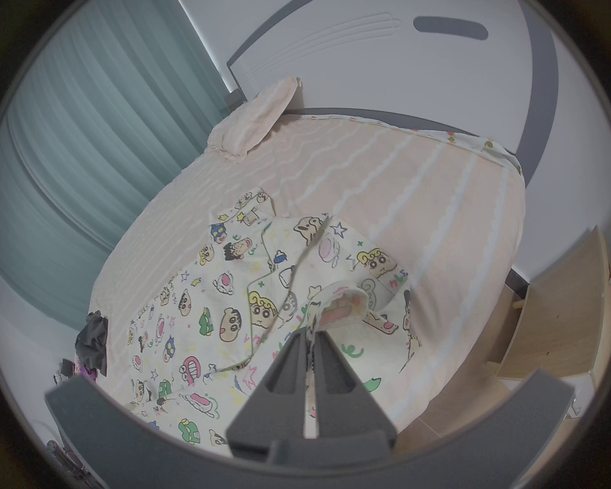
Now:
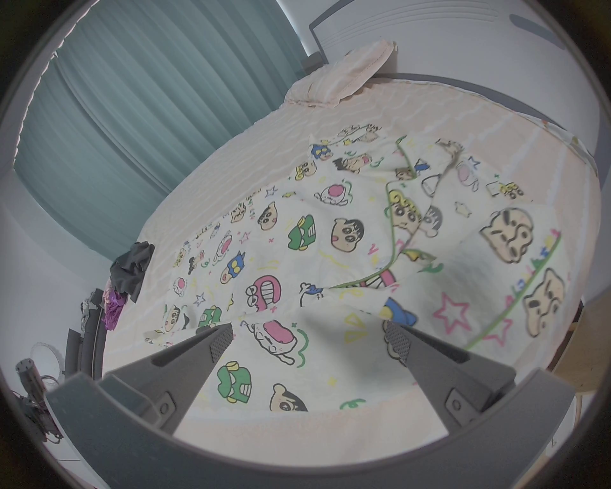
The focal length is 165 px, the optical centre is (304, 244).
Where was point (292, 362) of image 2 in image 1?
[213, 416]
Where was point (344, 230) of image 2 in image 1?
[230, 320]
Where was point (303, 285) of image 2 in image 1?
[210, 365]
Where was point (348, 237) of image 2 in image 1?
[233, 326]
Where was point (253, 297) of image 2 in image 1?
[185, 374]
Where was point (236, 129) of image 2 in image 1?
[167, 176]
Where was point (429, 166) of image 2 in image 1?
[286, 257]
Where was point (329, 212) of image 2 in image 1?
[221, 302]
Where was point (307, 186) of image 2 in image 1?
[208, 273]
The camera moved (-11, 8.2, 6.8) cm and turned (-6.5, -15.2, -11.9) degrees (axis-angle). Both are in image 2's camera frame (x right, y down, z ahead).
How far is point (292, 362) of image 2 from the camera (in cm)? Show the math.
Same point in image 1: (213, 416)
Lens distortion: too large to triangulate
Depth ≈ 12.8 cm
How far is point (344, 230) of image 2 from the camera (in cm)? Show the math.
Same point in image 1: (230, 320)
Lens distortion: too large to triangulate
Depth ≈ 17.9 cm
